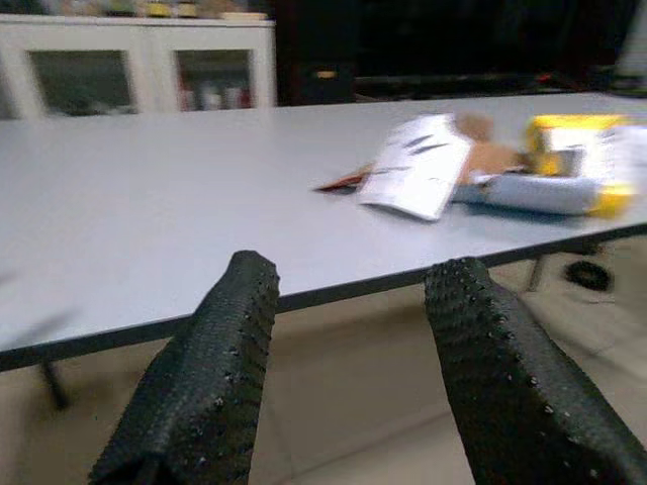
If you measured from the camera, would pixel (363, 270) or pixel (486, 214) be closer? pixel (363, 270)
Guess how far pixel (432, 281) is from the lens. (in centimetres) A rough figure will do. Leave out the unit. 10
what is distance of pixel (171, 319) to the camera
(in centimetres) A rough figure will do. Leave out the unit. 27
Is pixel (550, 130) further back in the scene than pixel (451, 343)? yes
